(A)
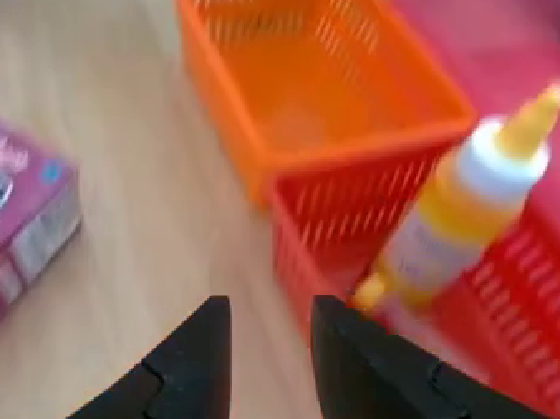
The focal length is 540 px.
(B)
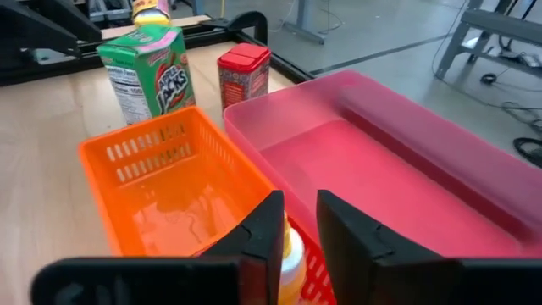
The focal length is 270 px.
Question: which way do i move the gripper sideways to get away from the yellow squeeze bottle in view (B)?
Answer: Right.

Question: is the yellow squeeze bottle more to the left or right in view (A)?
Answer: Right.

